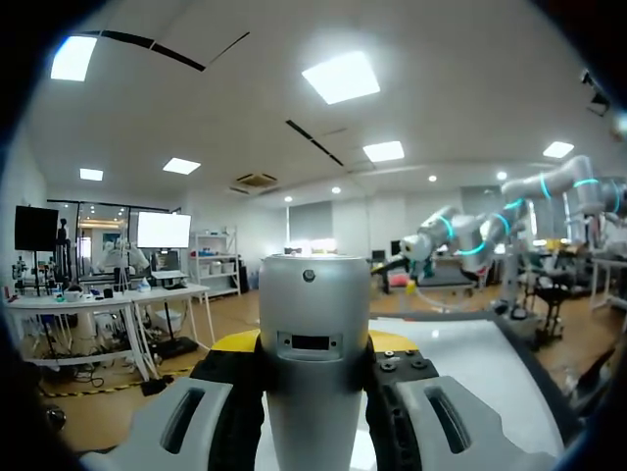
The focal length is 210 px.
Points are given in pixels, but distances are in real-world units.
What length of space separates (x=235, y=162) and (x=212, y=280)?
2791 mm

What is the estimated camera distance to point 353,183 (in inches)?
176.18

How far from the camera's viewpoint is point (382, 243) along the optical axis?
493.1 cm

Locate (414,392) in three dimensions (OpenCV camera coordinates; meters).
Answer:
(0.029, 0.046, 0.046)

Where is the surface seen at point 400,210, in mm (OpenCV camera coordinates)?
(2008, -794, 4790)

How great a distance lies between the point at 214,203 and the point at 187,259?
5.006 ft

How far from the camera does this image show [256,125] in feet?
7.46

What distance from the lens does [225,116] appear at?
1.97 meters

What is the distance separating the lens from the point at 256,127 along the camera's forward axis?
2312mm

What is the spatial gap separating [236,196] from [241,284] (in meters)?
2.30

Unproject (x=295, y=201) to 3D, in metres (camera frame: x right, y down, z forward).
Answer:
(-0.633, -1.132, 5.622)

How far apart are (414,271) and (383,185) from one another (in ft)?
14.71

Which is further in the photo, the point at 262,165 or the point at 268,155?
the point at 262,165

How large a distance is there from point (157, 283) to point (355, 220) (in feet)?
14.88

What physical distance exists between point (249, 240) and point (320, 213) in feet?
6.86

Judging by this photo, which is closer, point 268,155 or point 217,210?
point 268,155

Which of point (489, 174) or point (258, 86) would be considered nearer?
point (258, 86)

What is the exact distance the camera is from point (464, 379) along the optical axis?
11.56 inches

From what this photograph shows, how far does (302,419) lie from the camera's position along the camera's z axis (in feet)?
0.23

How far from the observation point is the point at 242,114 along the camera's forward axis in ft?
6.55

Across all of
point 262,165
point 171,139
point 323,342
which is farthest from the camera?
point 262,165

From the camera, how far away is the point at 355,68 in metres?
1.32

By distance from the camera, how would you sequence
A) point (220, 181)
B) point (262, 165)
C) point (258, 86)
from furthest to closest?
point (220, 181), point (262, 165), point (258, 86)
